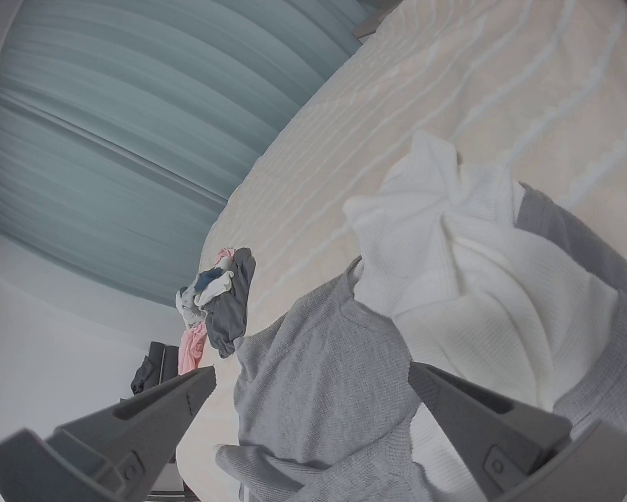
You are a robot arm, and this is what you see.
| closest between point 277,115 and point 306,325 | Point 306,325. |
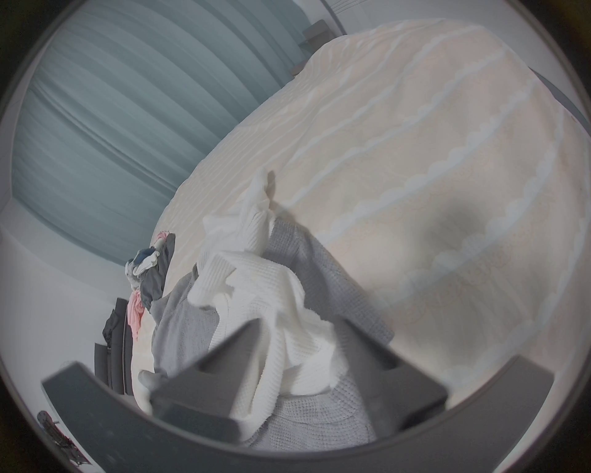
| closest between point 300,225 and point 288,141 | Point 300,225. |
